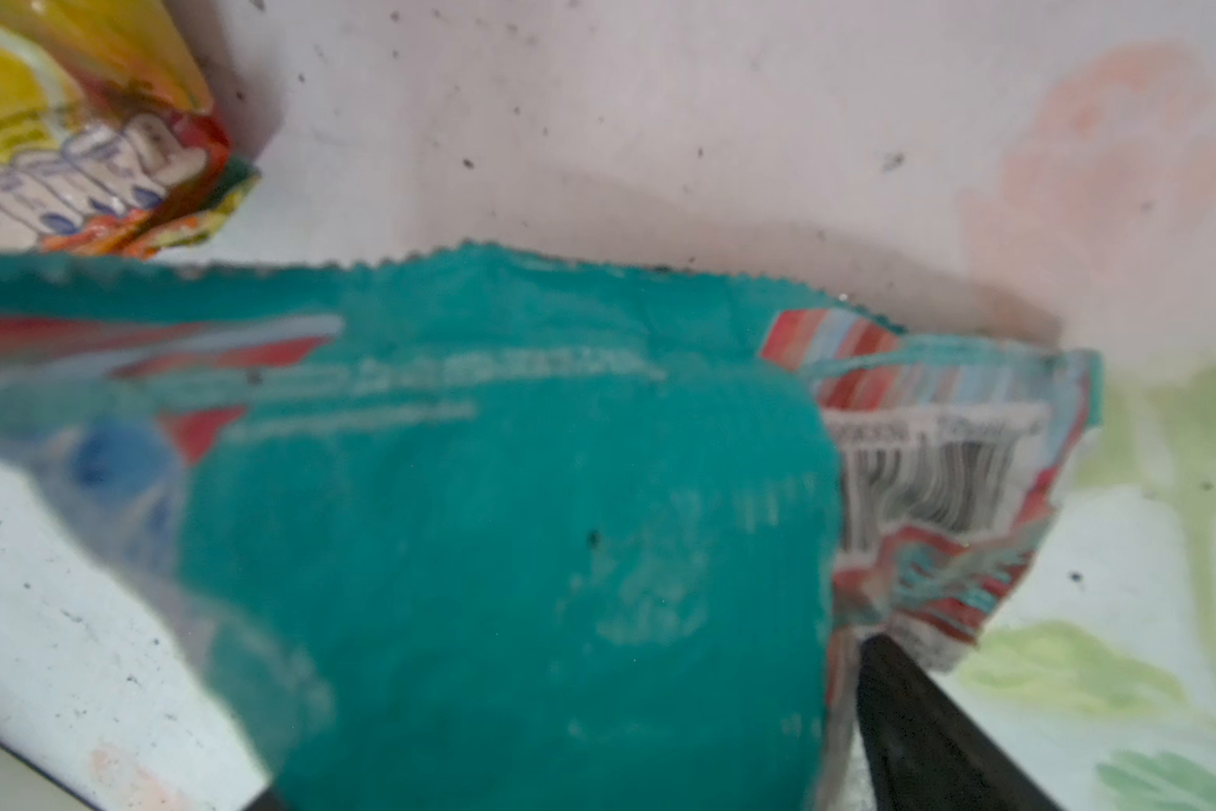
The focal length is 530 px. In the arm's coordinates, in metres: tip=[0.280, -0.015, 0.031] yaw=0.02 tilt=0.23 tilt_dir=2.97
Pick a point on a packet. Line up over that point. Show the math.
Packet: pixel (68, 141)
Going straight down, the gripper lands at: (663, 578)
Error right in the image ≈ -0.082 m
Error up in the image ≈ 0.081 m
Image right, in the arm's axes = (cos(yaw), sin(yaw)) = (cos(0.02), sin(0.02)) = (1.000, 0.020)
Image up, in the arm's axes = (-sin(yaw), cos(yaw)) = (-0.020, 1.000)
Move = error right × image right + error up × image up = -0.082 × (1.000, 0.020) + 0.081 × (-0.020, 1.000) = (-0.084, 0.079) m
New position = tip + move = (0.280, -0.015) + (-0.084, 0.079) = (0.196, 0.064) m
Length of the move = √((-0.084)² + 0.079²) = 0.115 m
Lined up to begin with (within 0.02 m)? 0.115 ≥ 0.02, so no
